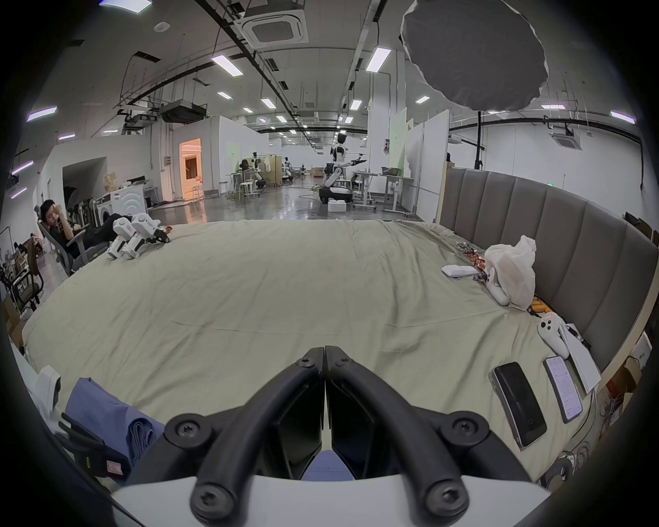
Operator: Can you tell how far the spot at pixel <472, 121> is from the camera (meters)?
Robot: Somewhere near 4.958 m.
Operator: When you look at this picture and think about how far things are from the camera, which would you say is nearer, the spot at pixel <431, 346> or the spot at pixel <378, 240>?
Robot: The spot at pixel <431, 346>, it seems.
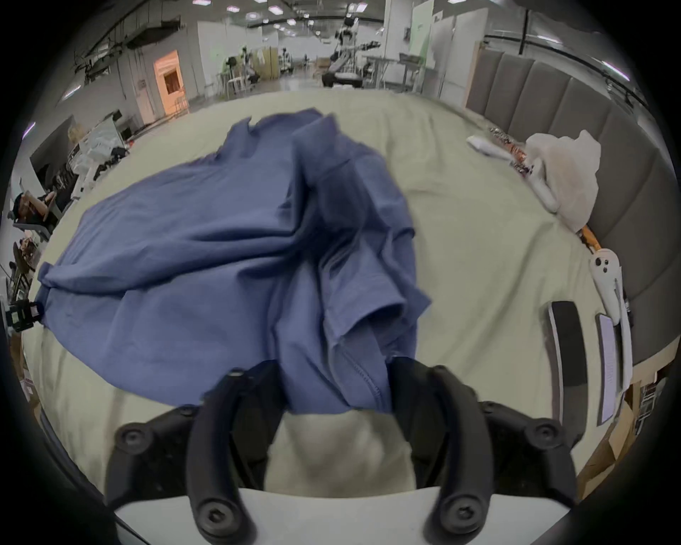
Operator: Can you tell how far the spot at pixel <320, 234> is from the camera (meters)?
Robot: Somewhere near 0.150 m.
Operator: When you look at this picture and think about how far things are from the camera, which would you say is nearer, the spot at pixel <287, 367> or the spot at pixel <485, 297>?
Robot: The spot at pixel <287, 367>, it seems.
